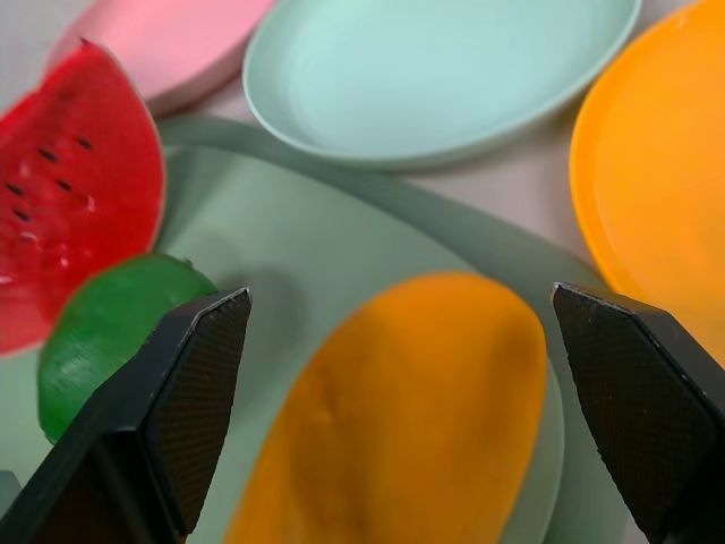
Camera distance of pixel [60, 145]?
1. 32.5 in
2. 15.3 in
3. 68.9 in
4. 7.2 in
4. 7.2 in
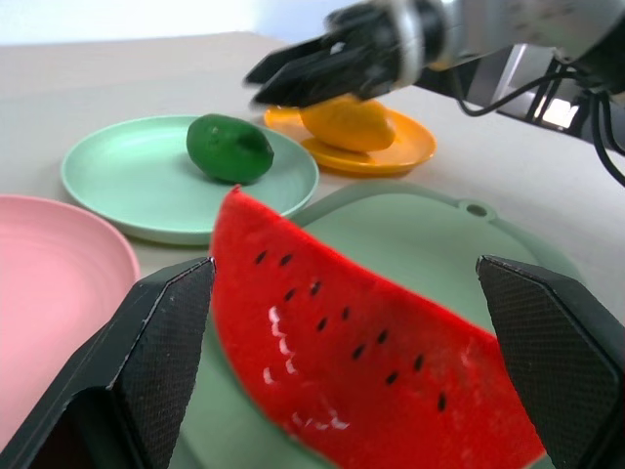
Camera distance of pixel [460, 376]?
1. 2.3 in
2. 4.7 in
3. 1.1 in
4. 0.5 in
2. 4.7 in
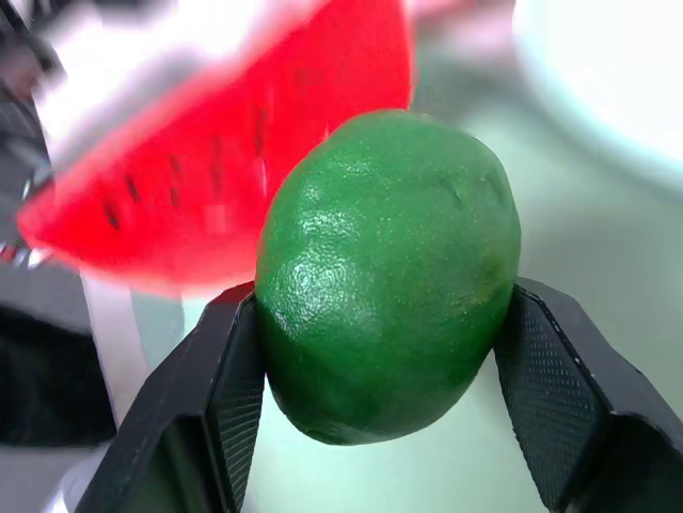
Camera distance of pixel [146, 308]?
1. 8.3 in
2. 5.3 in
1. 8.3 in
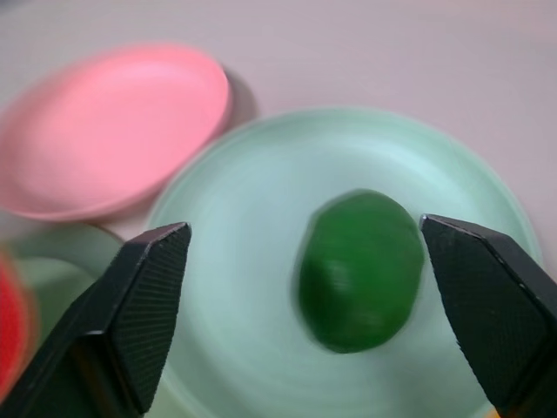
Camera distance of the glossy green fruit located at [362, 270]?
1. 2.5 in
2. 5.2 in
2. 5.2 in
